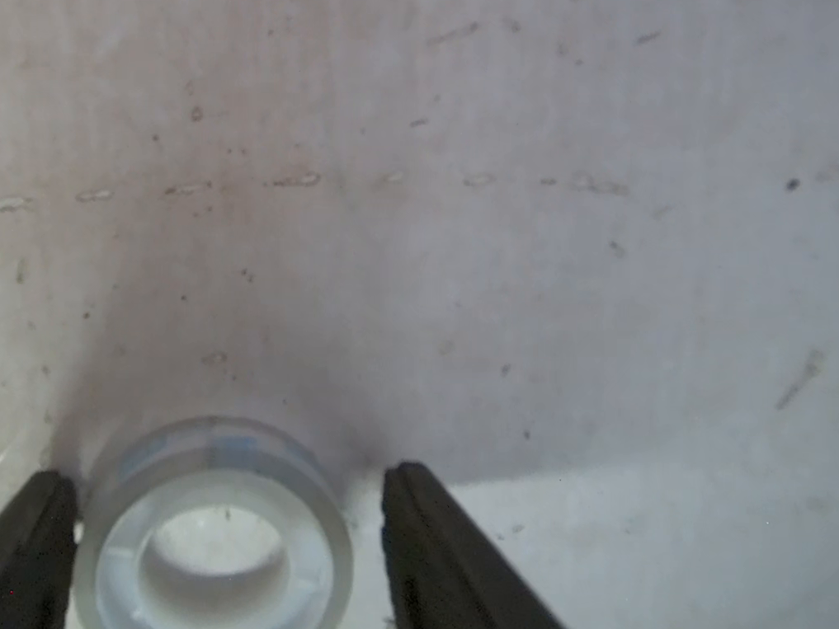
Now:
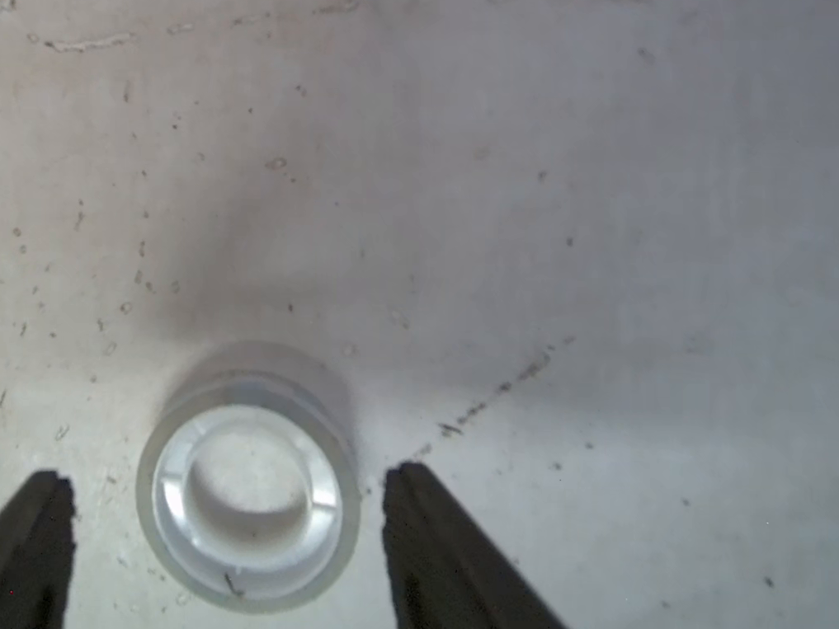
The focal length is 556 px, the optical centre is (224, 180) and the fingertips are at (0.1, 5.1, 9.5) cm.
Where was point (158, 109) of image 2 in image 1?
[64, 293]
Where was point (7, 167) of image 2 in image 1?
out of view
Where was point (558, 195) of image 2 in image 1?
[519, 388]
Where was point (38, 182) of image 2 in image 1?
out of view
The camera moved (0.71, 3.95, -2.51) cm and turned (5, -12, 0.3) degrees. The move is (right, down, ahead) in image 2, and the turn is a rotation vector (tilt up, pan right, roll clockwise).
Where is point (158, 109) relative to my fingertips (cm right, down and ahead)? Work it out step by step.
Match in image 1: (64, 293)
Lens distortion: small
Without the rotation = (64, 293) rotated by (-5, 12, -0.3) degrees = (183, 340)
Shift in y = 340 − 109 = 231 px
Pixels from centre = 340 − 180 = 160 px
Depth = (focal length × move down − pixels from centre × move ahead) ÷ shift = (556 × 3.95 − 160 × (-2.51)) ÷ 231 = (2196.2 − (-401.6)) ÷ 231 = 2597.8 ÷ 231 = 11.2 cm
Right of the camera = (x − centre x) × depth ÷ focal length = (158 − 224) × 11.2 ÷ 556 = -1.3 cm
Down from the camera = (y − centre y) × depth ÷ focal length = (109 − 180) × 11.2 ÷ 556 = -1.4 cm
From the fingertips = (right, down, depth) − fingertips = (-1.3, -1.4, 11.2) − (0.1, 5.1, 9.5) = (-1.4, -6.5, 1.7) cm
Would closing now pinch that exact spot? no
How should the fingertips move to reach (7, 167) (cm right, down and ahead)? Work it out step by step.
Match in image 1: out of view, so can't triangulate
Estimated depth ≈ 12.4 cm
Right of the camera = (x − centre x) × depth ÷ focal length = (7 − 224) × 12.4 ÷ 556 = -4.8 cm
Down from the camera = (y − centre y) × depth ÷ focal length = (167 − 180) × 12.4 ÷ 556 = -0.3 cm
From the fingertips = (right, down, depth) − fingertips = (-4.8, -0.3, 12.4) − (0.1, 5.1, 9.5) = (-4.9, -5.4, 2.9) cm
Would closing now pinch that exact spot? no
